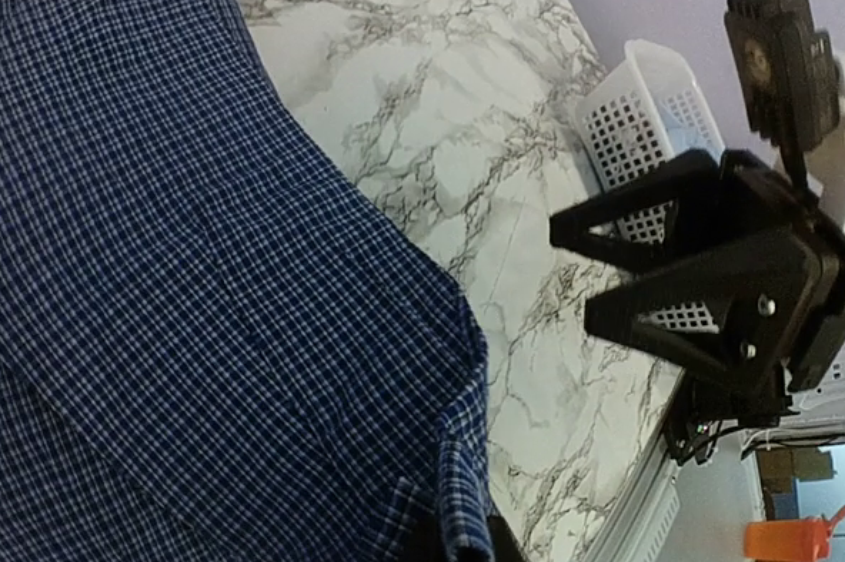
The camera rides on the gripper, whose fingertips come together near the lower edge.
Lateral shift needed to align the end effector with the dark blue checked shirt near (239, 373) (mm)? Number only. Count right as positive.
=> -97
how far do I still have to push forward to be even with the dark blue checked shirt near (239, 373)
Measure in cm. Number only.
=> 9.7
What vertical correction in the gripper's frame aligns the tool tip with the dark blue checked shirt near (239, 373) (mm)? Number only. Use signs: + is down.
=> 28
